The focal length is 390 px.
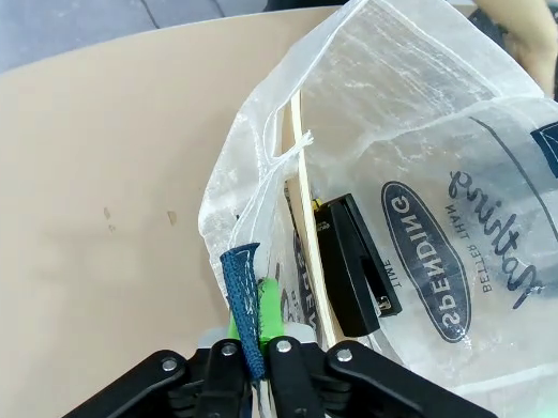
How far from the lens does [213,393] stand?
9.0 centimetres

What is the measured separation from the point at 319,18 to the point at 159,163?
9.50 inches

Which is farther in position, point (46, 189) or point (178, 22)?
point (178, 22)

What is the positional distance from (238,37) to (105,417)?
0.374 metres

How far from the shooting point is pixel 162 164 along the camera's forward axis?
0.340 m

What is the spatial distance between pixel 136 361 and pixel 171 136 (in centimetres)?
20.7

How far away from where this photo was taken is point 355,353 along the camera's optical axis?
105mm

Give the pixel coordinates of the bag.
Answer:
(415, 153)

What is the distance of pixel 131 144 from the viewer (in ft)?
1.100

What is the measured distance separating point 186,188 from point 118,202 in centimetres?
6.4

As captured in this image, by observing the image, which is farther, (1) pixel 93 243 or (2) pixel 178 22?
(2) pixel 178 22

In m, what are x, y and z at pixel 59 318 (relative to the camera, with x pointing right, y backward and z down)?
(-0.195, -0.297, 0.096)

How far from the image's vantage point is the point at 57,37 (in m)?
1.191

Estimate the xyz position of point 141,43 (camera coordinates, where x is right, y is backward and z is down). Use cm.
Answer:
(-13.8, -35.0, -16.8)

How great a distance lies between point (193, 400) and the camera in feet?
0.327

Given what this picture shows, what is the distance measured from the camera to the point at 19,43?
1156 millimetres

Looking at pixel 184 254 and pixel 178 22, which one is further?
pixel 178 22

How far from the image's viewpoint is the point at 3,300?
28.5cm
